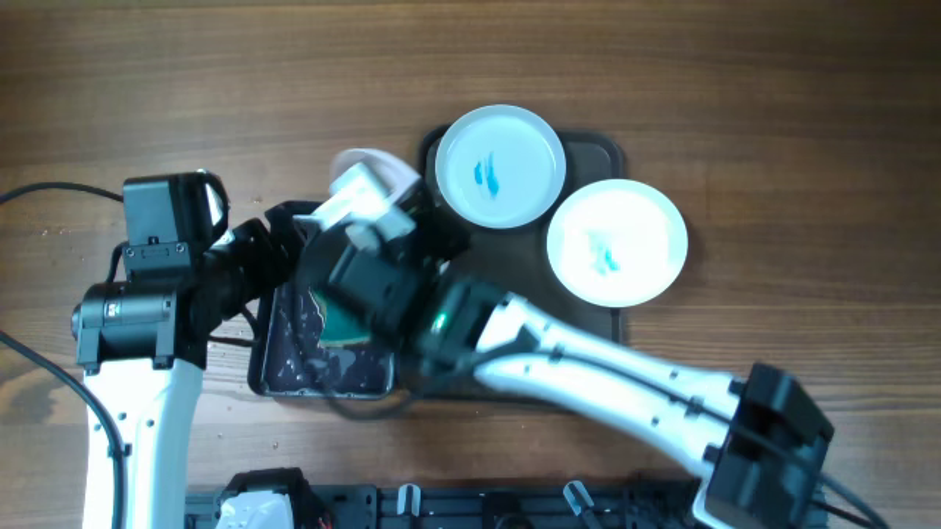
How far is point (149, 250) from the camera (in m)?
0.51
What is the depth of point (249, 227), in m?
0.62
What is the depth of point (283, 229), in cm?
64.3
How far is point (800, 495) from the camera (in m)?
0.45
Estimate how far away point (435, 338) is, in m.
0.50
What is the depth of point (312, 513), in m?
0.73
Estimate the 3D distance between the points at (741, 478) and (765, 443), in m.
0.07
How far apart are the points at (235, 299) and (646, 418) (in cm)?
36.1
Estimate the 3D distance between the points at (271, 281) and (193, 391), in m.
0.18
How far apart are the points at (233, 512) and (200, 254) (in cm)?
25.3
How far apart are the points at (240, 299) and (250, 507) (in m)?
0.21
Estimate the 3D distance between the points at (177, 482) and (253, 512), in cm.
21.0
